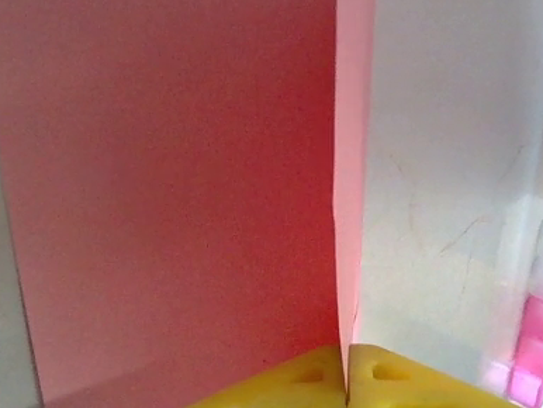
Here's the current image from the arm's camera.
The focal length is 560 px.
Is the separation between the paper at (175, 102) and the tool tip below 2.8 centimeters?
no
